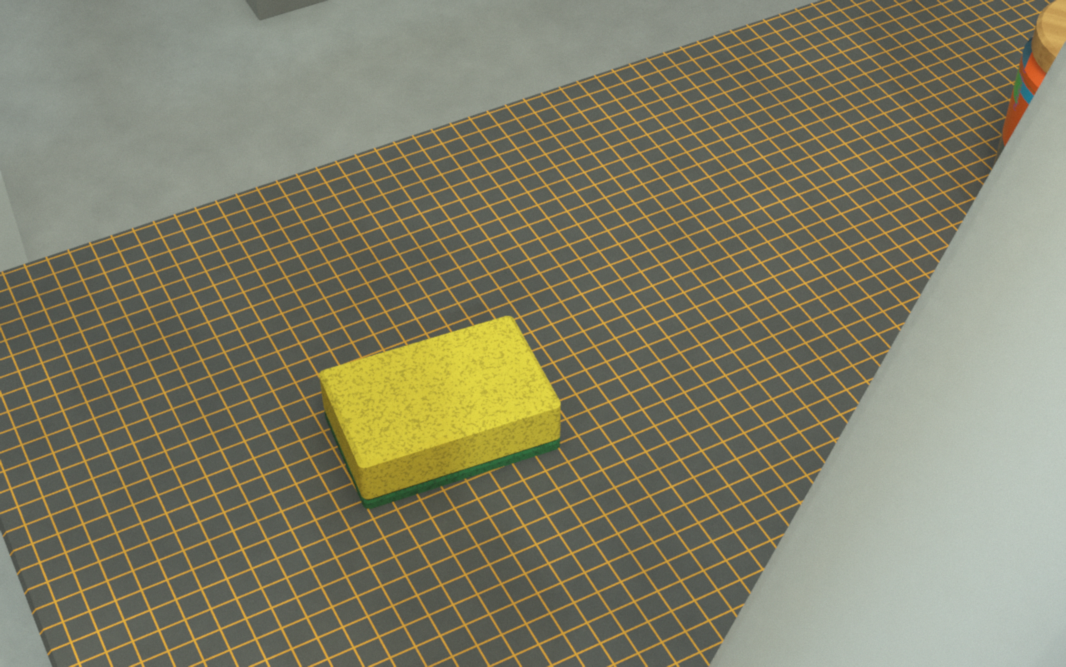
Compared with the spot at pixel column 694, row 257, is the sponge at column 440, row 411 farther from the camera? no
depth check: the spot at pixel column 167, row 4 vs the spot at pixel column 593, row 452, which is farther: the spot at pixel column 167, row 4
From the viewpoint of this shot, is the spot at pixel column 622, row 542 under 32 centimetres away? no
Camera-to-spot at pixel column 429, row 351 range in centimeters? 75.0 centimetres
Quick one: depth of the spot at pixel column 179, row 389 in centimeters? 77.6 centimetres
